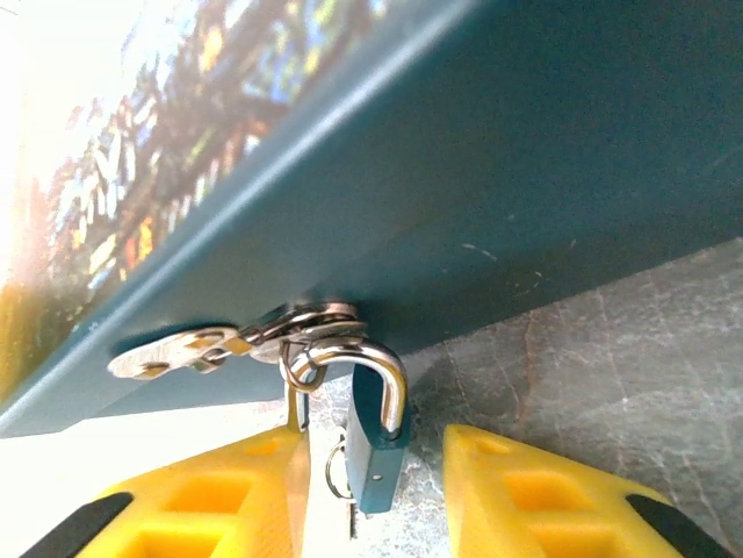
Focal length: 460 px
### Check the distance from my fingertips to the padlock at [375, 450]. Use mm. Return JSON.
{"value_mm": 3}

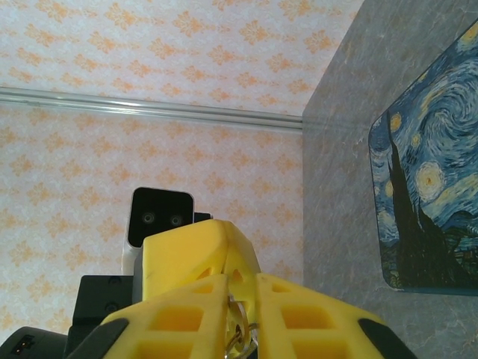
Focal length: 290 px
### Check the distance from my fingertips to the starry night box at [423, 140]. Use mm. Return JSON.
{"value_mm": 148}

